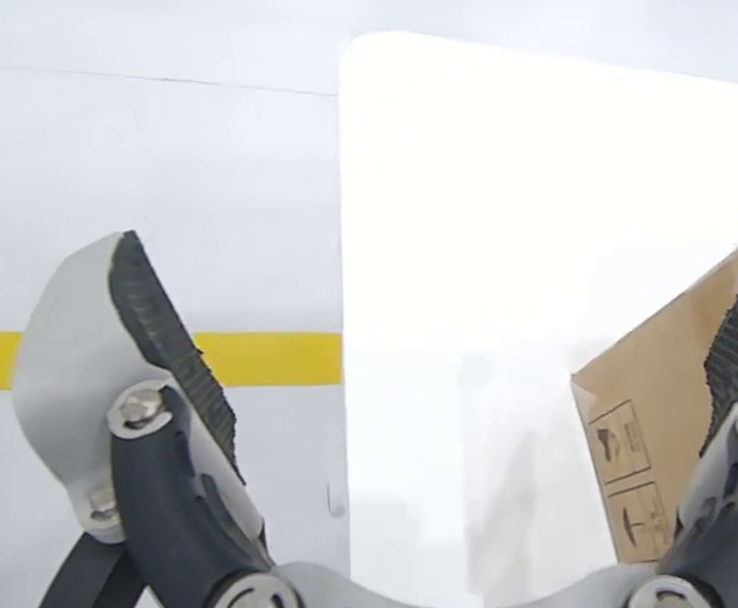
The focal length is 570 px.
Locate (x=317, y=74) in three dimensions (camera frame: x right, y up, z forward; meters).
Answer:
(-0.124, 0.544, 1.323)

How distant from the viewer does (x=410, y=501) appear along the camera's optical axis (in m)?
0.282

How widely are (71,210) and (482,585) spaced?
106.9 cm

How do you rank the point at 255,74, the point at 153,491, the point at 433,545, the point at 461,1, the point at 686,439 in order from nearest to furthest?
the point at 153,491, the point at 686,439, the point at 433,545, the point at 255,74, the point at 461,1

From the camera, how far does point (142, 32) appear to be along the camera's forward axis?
131.5cm

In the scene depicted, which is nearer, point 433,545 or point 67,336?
point 67,336

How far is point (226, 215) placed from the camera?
3.709 ft

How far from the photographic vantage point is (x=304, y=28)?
4.543 ft

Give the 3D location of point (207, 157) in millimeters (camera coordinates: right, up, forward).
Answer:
(-328, 299, 1183)

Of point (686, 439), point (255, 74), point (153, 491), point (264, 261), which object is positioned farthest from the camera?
point (255, 74)

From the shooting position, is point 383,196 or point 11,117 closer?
point 383,196

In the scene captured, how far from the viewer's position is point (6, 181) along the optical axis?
111.2cm

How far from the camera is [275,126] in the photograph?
1.240 meters

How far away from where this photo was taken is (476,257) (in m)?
0.349

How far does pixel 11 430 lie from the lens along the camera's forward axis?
3.067ft

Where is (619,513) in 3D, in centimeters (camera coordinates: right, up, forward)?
(12.7, -10.8, 27.9)

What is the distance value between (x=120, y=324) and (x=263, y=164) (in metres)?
1.157

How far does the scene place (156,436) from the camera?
7.8cm

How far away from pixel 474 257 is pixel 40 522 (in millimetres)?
826

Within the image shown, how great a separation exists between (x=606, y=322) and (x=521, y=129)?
159mm

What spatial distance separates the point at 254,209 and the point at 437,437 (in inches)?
36.20

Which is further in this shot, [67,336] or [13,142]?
[13,142]

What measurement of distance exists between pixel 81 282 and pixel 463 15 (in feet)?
5.381
